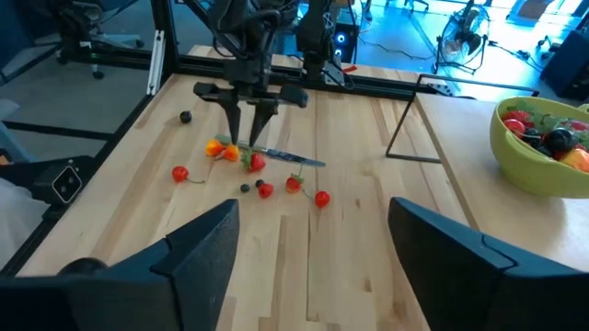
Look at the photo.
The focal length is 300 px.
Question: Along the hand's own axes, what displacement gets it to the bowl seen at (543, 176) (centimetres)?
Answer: right: 24.3cm, down: 6.0cm and forward: 18.1cm

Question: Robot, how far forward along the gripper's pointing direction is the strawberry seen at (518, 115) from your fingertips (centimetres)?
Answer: 26.5cm

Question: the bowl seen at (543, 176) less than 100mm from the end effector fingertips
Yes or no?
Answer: no

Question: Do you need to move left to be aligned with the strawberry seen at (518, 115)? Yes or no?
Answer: no

